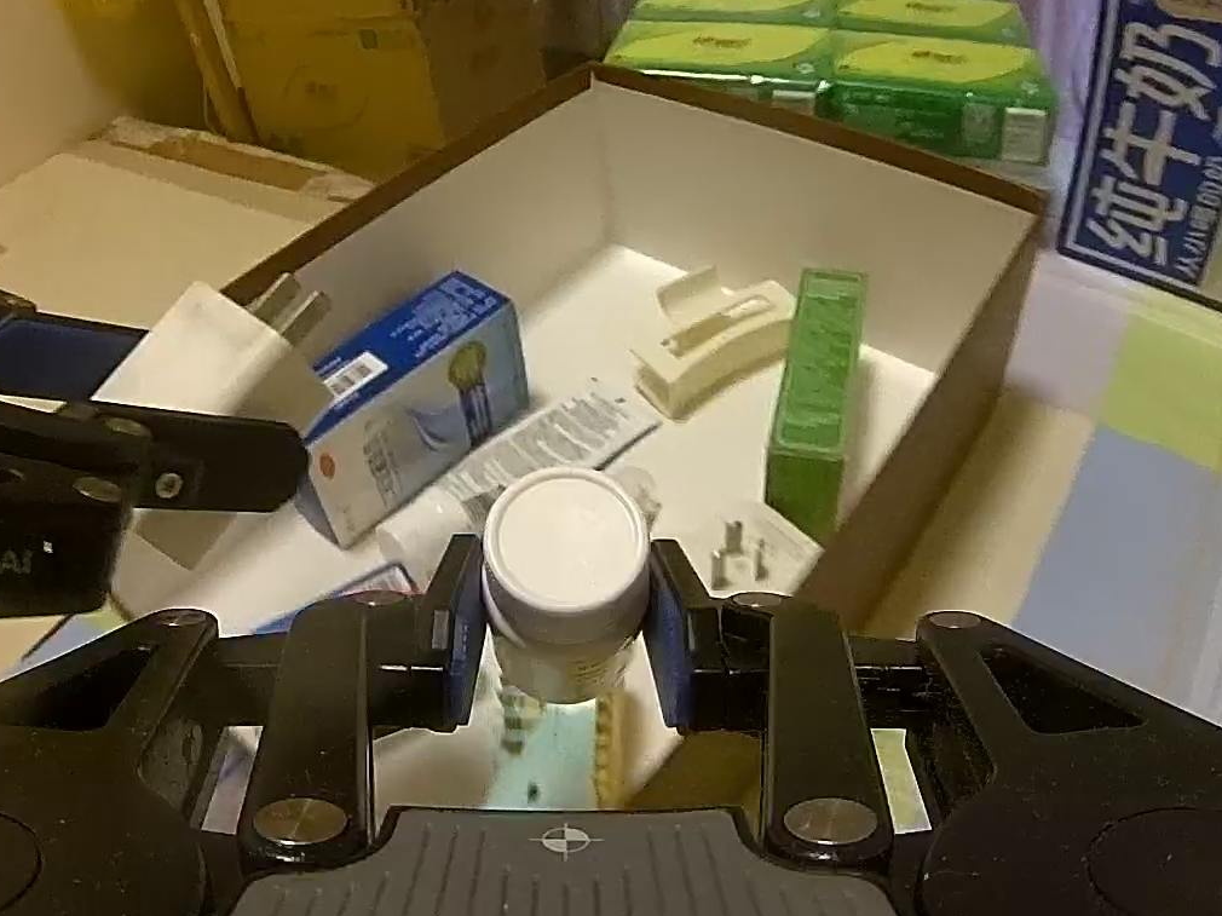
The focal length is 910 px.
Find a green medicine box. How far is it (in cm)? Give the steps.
Pixel: (824, 344)
Opposite edges: (778, 398), (851, 409)
Size in the image = sqrt((851 - 778)^2 + (409 - 398)^2) = 74 px
True size: about 2.9 cm
Distance from the camera = focal length * true size / size in the image = 910 * 2.9 / 74 = 35.7 cm
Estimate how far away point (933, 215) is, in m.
0.37
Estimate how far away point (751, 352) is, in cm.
42.2
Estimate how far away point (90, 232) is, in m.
1.19
